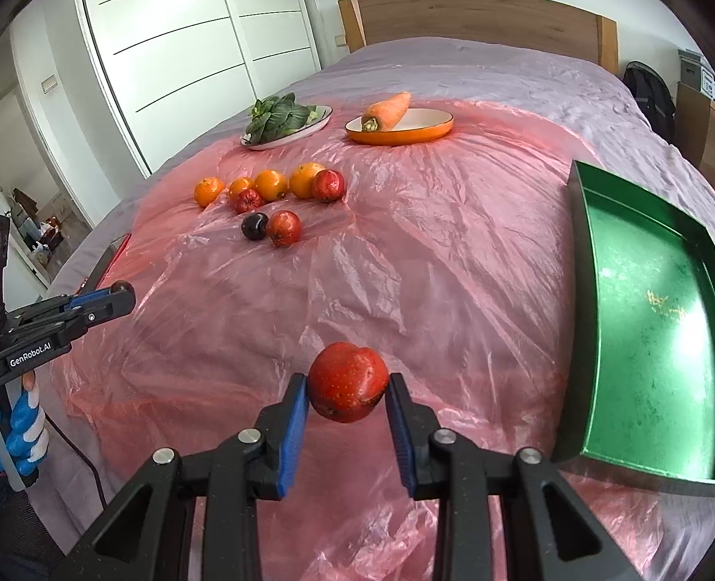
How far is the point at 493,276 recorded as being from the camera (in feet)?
0.584

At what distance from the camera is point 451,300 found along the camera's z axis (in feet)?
0.562

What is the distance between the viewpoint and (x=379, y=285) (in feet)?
0.619

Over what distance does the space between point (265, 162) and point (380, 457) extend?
41.7cm

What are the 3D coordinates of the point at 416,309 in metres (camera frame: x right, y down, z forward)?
(0.035, 0.011, 0.172)

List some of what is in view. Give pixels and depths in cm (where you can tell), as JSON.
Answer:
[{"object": "green tray", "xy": [658, 319]}, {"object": "red plum", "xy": [348, 389], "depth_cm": 10.3}]

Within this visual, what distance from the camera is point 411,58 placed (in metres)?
0.940

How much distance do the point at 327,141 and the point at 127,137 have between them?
3.040ft

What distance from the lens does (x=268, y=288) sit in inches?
8.32

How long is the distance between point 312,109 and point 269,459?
65.4cm

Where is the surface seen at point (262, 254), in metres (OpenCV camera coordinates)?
(-0.083, -0.032, 0.246)

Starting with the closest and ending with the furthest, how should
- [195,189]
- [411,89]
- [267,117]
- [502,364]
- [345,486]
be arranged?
[345,486] → [502,364] → [195,189] → [267,117] → [411,89]

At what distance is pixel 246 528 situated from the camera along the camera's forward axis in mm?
42

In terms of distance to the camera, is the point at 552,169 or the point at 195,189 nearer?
the point at 552,169

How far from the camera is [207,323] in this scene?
0.662ft

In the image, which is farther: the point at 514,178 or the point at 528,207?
the point at 514,178

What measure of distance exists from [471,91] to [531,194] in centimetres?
50.9

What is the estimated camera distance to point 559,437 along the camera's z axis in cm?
10.9
